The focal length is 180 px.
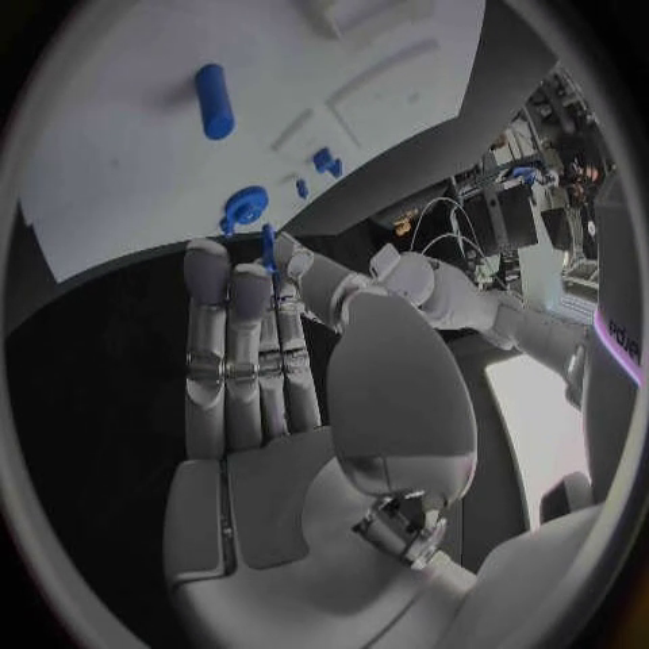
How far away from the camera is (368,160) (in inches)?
9.70

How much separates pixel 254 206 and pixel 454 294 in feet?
1.17

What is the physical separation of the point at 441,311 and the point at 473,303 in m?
0.09

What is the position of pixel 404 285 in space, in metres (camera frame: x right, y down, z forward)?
(0.139, -0.049, 0.274)

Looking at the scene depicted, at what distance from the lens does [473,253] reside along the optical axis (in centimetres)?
90.3

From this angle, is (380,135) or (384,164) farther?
(384,164)

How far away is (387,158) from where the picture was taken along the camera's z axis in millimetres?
263

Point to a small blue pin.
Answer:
(269,249)

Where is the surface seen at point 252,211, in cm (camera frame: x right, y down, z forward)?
(-9.1, -12.1, 21.7)

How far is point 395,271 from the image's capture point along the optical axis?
27.9 centimetres

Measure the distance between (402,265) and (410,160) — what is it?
197 millimetres

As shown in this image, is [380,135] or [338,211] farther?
[338,211]

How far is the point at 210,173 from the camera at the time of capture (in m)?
0.14

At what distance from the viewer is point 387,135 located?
0.627ft

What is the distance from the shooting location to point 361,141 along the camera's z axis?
0.625ft

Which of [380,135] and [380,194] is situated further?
[380,194]

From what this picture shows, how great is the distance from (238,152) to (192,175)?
0.05 meters

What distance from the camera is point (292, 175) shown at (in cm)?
21.3
